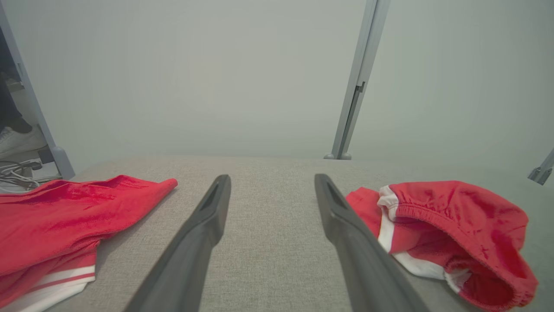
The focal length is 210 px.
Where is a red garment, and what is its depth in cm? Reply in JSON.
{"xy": [449, 228], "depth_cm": 21.4}
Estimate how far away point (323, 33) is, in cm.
60.9
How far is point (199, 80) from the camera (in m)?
0.641
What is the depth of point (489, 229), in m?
0.229
